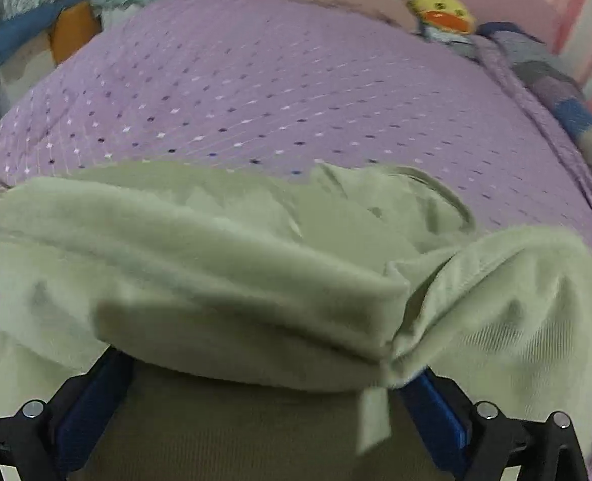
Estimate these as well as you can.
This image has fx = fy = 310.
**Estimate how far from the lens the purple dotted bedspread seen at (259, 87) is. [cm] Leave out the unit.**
44.0

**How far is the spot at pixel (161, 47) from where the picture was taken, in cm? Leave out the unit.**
48.9

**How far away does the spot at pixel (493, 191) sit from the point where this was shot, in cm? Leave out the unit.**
43.8

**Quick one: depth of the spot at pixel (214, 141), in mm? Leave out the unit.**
350

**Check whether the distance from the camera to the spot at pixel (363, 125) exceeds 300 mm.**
Yes.

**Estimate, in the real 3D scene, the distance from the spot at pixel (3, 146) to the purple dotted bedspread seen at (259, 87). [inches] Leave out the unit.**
15.7

